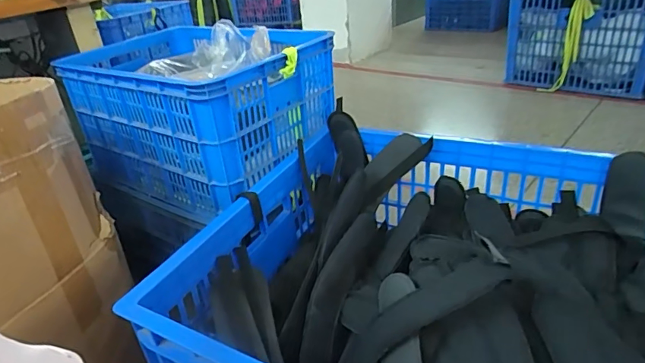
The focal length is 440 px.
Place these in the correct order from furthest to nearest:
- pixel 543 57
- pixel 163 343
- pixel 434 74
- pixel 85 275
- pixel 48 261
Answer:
pixel 434 74, pixel 543 57, pixel 85 275, pixel 48 261, pixel 163 343

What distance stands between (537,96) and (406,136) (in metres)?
1.47

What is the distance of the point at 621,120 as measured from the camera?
1920mm

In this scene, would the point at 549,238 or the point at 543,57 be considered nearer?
the point at 549,238

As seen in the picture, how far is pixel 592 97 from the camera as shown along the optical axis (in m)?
1.99

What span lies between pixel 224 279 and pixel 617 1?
1893 mm

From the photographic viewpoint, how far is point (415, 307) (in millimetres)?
661

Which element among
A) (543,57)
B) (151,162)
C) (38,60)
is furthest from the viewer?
(543,57)

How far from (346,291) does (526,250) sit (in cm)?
31.7

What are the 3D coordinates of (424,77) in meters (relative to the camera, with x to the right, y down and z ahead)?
(0.549, -0.564, 2.433)

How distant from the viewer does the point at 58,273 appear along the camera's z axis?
625 mm

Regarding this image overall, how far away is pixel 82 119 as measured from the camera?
41.38 inches

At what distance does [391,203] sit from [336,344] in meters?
0.34

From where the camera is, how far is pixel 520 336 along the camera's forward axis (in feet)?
2.18

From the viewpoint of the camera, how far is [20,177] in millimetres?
571

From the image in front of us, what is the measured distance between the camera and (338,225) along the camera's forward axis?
81.3 centimetres

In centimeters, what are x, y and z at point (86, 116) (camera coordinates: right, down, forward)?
(-57.2, -15.7, 103.2)

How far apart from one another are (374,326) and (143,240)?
68.6 cm

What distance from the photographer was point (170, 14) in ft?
5.57

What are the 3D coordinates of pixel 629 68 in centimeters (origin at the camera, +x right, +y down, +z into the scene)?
(125.7, -46.5, 189.9)

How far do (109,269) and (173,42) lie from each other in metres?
0.78

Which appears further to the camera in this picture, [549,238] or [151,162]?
[151,162]

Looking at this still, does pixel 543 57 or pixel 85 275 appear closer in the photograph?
pixel 85 275
